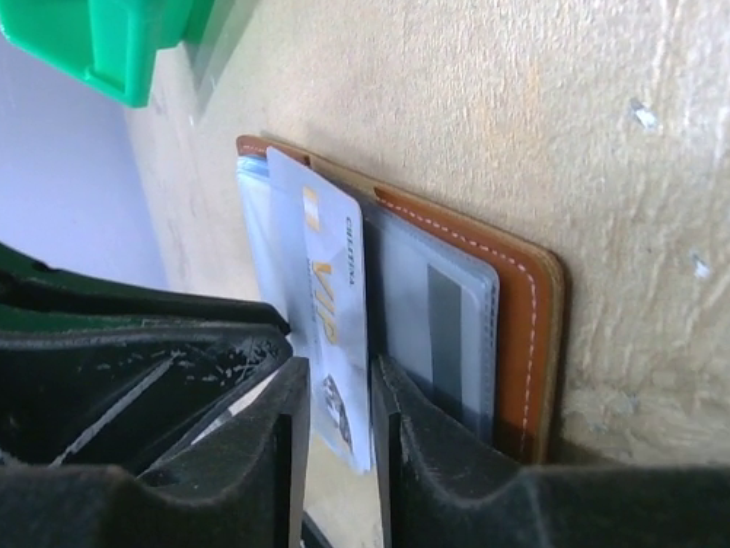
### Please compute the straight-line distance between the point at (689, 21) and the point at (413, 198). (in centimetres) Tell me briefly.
Close to 6.4 cm.

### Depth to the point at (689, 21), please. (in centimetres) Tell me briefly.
Depth: 6.5 cm.

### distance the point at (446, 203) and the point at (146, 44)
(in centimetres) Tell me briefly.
My estimate is 16.5 cm.

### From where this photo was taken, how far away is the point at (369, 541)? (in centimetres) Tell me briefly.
Maybe 22.1 cm.

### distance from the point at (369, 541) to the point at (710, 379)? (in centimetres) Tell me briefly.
Looks like 18.0 cm.

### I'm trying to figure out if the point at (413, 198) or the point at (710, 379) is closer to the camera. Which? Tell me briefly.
Going with the point at (710, 379).

